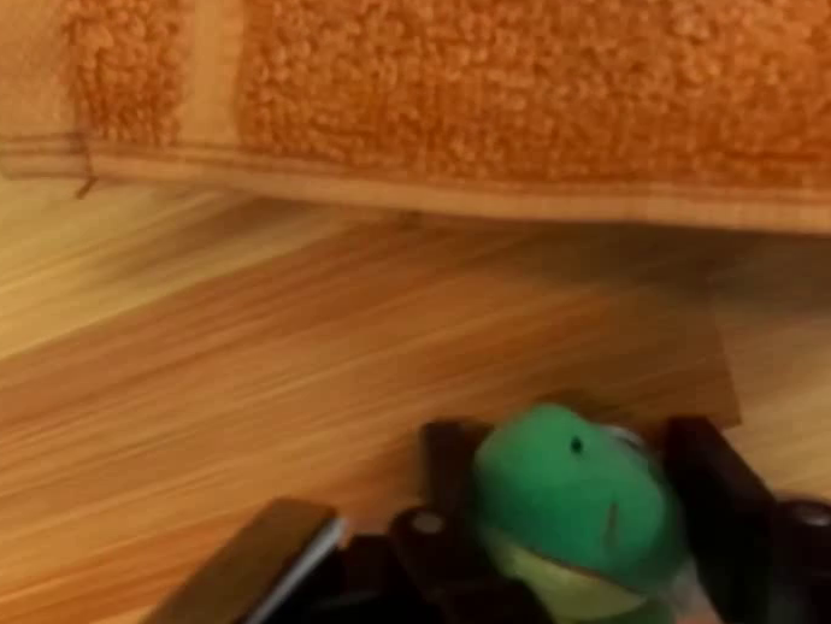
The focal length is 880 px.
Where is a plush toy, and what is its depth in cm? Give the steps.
Location: (578, 517)
Opposite edges: (494, 430), (672, 615)
Size in pixels = sqrt((672 - 494)^2 + (615 - 430)^2) = 257 px
Actual size: about 4.2 cm
Depth = focal length * actual size / size in pixels = 880 * 4.2 / 257 = 14.4 cm
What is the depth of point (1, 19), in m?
0.129
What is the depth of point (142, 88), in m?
0.130
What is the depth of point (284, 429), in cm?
17.3
